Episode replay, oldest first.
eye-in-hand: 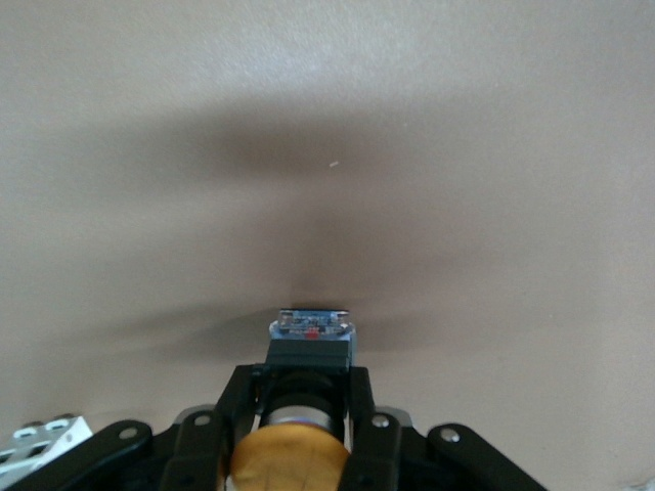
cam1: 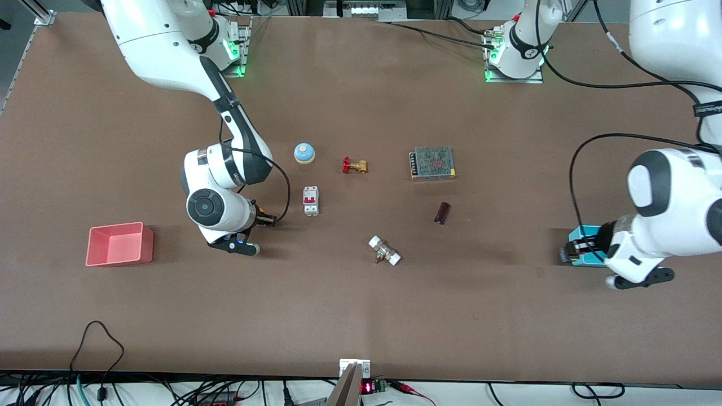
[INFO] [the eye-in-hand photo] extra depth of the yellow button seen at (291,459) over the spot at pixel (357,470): 2.5 cm
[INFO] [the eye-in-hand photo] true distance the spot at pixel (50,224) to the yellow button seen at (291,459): 14.3 cm
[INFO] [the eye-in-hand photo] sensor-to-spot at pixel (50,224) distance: 17.1 cm
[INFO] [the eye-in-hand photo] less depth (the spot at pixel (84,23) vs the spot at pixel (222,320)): the spot at pixel (84,23)
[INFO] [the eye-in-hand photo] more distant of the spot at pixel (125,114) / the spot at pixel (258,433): the spot at pixel (125,114)
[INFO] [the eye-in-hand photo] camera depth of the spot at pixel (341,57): 15.5 cm
